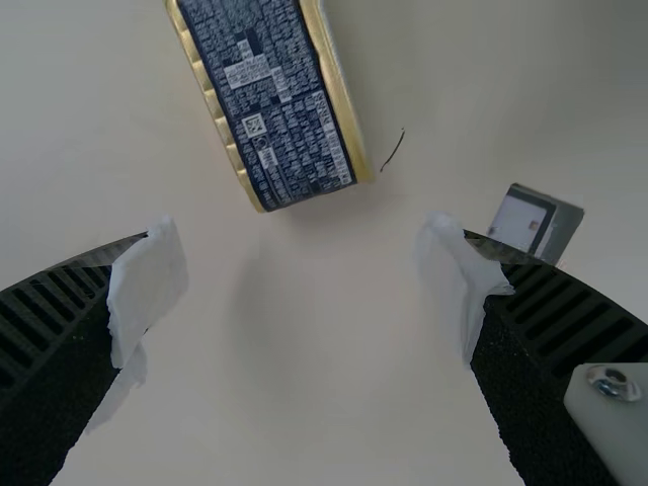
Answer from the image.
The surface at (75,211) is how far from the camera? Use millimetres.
About 201 mm from the camera.

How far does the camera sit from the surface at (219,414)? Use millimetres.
Depth: 252 mm.

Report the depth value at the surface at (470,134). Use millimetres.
It's 210 mm away.

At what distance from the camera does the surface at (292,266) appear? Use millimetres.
About 224 mm from the camera.

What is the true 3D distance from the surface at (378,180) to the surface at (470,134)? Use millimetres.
Just about 55 mm.

